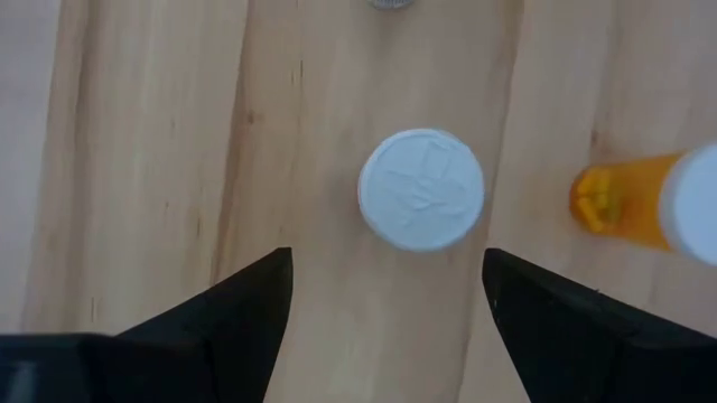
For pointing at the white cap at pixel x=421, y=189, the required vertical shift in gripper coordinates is up.
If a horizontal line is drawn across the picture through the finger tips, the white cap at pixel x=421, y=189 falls above it.
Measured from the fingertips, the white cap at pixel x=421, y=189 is 1.0 inches away.
